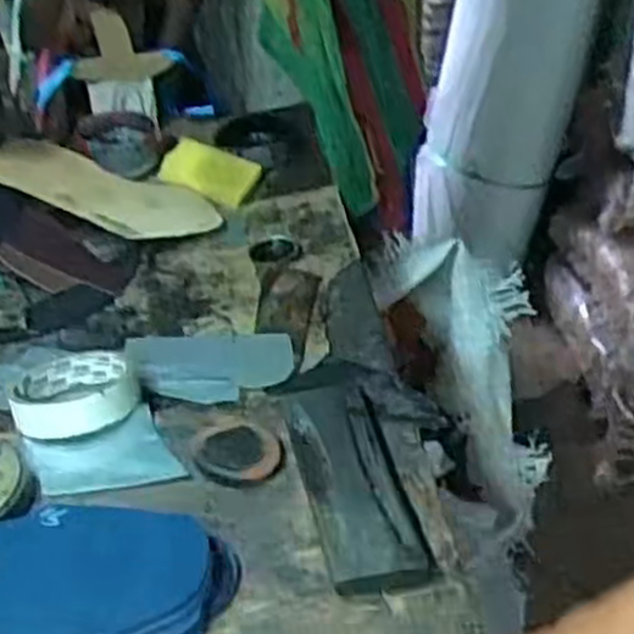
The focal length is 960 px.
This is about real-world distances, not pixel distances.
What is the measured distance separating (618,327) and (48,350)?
1.32 metres

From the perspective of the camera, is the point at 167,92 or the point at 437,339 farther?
the point at 437,339

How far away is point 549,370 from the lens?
76.79 inches

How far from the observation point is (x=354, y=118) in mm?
953

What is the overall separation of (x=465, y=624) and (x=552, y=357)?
153.9 centimetres

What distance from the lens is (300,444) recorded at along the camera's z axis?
0.59 metres

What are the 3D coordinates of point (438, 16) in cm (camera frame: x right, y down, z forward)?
(30.0, -74.3, 236.3)

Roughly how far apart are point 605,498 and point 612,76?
913 mm

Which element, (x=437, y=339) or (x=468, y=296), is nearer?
(x=468, y=296)

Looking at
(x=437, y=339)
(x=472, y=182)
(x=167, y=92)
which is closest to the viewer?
(x=167, y=92)

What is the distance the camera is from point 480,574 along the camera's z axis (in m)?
0.84

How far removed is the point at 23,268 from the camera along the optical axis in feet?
2.55

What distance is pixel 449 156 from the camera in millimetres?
2028

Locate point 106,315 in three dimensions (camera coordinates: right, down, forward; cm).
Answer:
(-16.6, -0.1, 75.3)

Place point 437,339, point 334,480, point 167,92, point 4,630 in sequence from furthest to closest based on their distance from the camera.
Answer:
1. point 437,339
2. point 167,92
3. point 334,480
4. point 4,630

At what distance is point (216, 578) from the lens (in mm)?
517

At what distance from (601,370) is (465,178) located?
48.0 cm

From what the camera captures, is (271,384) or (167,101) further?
(167,101)

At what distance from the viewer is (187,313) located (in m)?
0.75

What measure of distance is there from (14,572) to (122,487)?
8.8 centimetres

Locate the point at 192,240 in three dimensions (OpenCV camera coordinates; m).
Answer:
(-0.106, -0.064, 0.808)

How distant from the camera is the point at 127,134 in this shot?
36.92 inches

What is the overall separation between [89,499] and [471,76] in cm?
152.6
